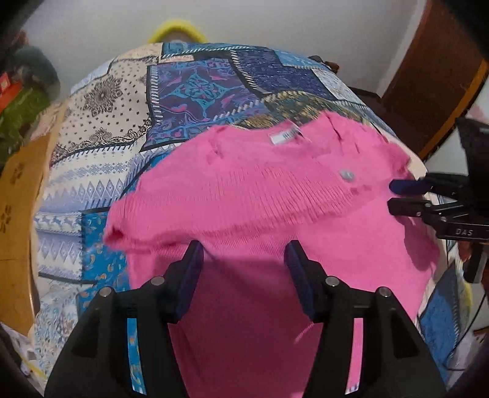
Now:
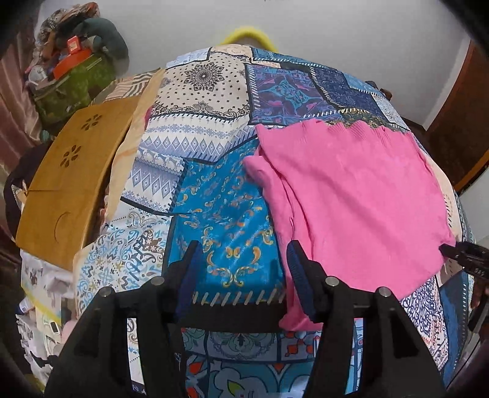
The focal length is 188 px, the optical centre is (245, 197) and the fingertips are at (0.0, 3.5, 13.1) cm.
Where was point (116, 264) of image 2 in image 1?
[52, 347]
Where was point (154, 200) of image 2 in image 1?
[67, 267]
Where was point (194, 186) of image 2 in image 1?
[99, 243]
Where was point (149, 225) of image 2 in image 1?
[64, 303]
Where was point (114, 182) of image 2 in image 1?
[32, 253]
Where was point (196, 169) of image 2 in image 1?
[96, 222]
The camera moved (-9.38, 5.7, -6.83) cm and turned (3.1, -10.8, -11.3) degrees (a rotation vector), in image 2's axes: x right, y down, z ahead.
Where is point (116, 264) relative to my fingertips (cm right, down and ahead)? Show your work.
In image 1: (52, 347)
Lens distortion: too large to triangulate
Estimated depth: about 16.8 cm
Right of the camera: about -14.8 cm
Down from the camera: about 7.6 cm
Offset = (right, down, depth) - fingertips = (-14.8, 7.6, 16.8) - (0.0, 3.5, 13.1) = (-14.8, 4.1, 3.7) cm
Is that point where the fingertips would close? no
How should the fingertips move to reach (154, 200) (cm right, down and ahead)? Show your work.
In image 1: (67, 267)
Lens distortion: too large to triangulate
Estimated depth: about 26.9 cm
Right of the camera: about -14.1 cm
Down from the camera: about 0.3 cm
Offset = (right, down, depth) - fingertips = (-14.1, 0.3, 26.9) - (0.0, 3.5, 13.1) = (-14.1, -3.2, 13.8) cm
Is that point where the fingertips would close? no
